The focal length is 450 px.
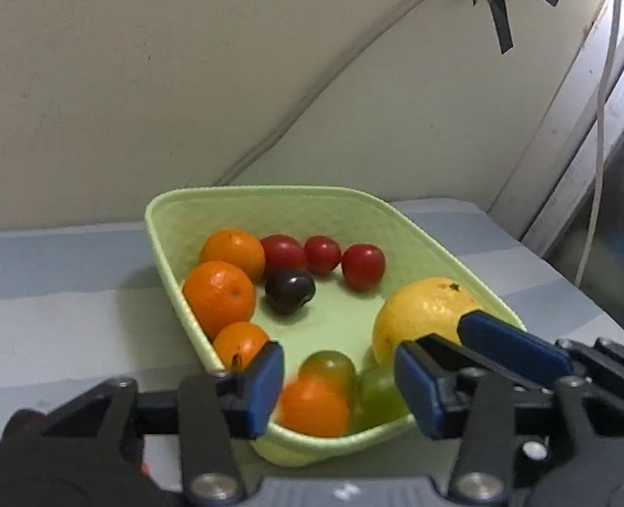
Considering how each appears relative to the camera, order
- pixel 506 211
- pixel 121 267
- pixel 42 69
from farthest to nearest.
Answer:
pixel 506 211, pixel 121 267, pixel 42 69

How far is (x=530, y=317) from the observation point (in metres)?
0.339

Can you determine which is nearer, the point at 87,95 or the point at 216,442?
the point at 216,442

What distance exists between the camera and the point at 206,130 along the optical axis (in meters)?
0.286

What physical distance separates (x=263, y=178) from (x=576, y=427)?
0.299 metres

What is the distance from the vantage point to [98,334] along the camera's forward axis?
0.204 meters

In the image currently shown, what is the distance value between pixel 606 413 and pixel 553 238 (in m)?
0.554

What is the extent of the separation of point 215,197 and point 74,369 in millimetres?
123

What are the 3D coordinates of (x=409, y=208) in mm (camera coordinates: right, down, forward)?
(94, -44, 428)

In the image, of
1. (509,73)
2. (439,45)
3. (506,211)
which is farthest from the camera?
(506,211)

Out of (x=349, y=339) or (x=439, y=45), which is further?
(x=439, y=45)

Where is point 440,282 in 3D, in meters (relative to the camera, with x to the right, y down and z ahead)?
(0.064, 0.015, 0.219)

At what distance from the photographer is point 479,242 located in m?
0.427

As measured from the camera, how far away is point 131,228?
28.7 centimetres

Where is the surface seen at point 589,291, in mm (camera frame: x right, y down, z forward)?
(383, 54, 536)

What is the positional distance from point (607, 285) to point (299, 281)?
0.484 m

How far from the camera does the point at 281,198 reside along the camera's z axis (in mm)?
280

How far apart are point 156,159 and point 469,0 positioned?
280mm

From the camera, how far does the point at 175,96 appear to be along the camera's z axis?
0.257 metres

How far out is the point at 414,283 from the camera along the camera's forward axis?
0.224 metres

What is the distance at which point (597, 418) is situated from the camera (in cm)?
7.5

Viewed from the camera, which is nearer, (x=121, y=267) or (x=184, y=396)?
(x=184, y=396)

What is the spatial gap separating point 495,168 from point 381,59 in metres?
0.266
